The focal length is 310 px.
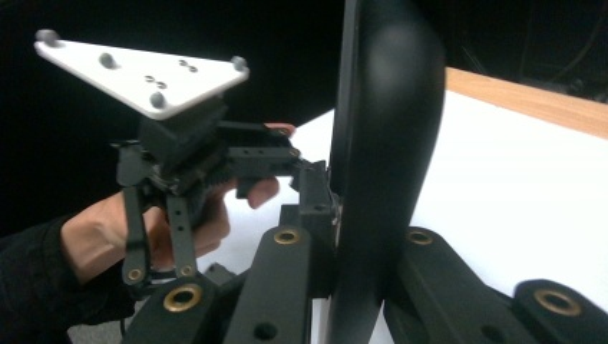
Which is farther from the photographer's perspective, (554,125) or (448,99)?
(448,99)

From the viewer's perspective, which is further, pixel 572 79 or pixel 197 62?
pixel 572 79

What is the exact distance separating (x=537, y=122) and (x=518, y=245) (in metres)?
0.200

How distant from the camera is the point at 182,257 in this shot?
0.155 meters

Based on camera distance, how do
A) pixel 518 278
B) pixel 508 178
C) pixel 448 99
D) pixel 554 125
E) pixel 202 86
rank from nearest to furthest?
pixel 202 86 < pixel 518 278 < pixel 508 178 < pixel 554 125 < pixel 448 99

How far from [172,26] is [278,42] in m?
0.327

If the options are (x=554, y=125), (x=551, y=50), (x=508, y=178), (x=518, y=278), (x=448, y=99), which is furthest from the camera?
(x=551, y=50)

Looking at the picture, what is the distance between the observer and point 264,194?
0.218 m

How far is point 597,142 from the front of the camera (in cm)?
33.6

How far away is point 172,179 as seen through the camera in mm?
175

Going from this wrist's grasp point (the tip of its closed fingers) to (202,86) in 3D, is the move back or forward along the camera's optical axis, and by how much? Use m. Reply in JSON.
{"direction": "forward", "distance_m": 0.050}

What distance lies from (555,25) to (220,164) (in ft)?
4.913

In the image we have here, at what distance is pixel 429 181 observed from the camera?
36.0 cm

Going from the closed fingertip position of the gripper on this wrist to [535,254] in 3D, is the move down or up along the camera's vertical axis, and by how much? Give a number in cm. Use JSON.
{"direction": "down", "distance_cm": 6.2}

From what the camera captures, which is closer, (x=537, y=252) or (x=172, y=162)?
(x=172, y=162)

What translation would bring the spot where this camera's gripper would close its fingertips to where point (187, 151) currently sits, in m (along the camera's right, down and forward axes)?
(-0.076, -0.020, 0.068)

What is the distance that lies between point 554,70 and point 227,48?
4.222 ft

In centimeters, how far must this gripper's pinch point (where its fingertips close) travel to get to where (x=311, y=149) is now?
36.2

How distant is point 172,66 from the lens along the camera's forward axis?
16.5 centimetres

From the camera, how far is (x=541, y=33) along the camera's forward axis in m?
1.204

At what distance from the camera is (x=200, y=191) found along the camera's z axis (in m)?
0.185

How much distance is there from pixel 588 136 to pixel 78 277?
0.510 meters

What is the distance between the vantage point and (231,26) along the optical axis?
87.8 cm

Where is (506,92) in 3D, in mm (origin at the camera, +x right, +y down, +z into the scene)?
(318, -124, 481)

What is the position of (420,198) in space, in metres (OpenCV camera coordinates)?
(0.131, 0.029, 0.344)

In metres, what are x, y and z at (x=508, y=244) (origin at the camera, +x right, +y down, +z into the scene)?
(0.183, 0.065, 0.275)
